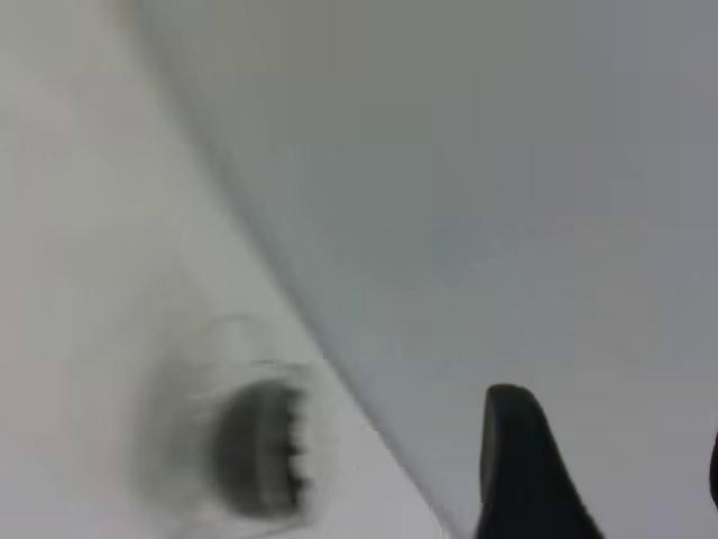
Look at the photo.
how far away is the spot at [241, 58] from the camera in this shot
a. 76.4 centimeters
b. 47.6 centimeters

b

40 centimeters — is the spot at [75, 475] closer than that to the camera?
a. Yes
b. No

a

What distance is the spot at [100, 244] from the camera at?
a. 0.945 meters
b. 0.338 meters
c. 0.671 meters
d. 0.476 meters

b

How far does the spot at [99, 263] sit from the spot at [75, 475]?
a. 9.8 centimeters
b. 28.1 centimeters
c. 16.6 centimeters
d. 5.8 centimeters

a

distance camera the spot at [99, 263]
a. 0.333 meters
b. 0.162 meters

a

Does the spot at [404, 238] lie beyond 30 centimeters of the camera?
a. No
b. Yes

b

